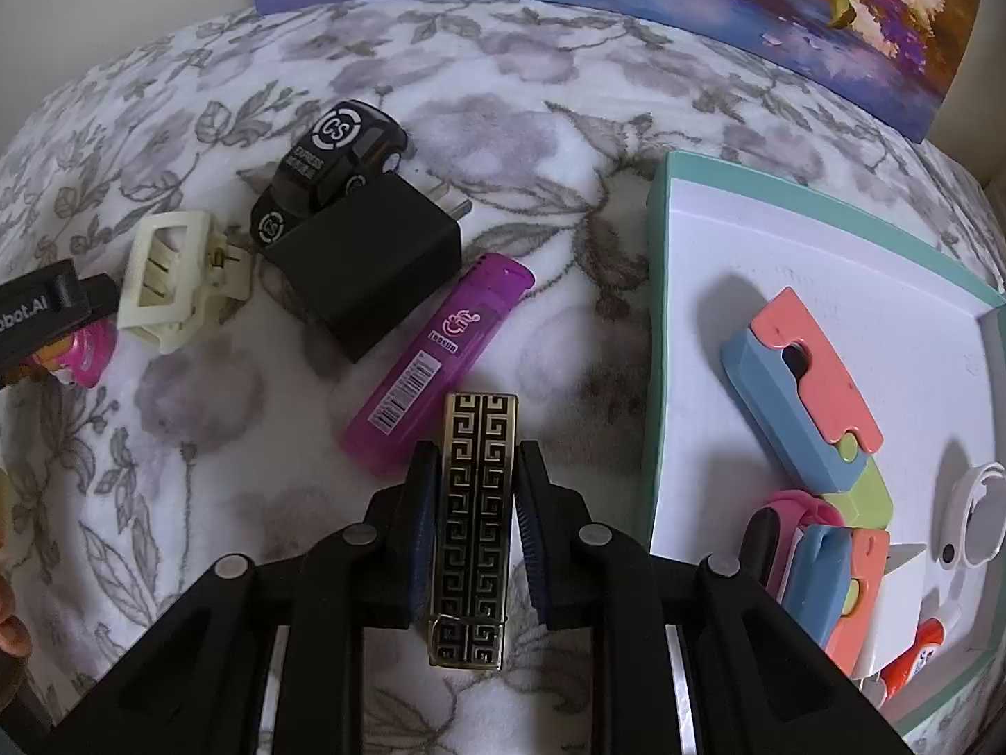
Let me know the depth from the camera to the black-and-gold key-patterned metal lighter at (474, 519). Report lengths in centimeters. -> 10.5cm
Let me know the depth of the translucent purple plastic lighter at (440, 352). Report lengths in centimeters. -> 12.8cm
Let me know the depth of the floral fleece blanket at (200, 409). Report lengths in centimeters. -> 13.6cm
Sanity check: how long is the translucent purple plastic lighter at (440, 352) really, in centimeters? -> 8.0cm
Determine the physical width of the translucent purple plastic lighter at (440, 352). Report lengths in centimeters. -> 1.9cm
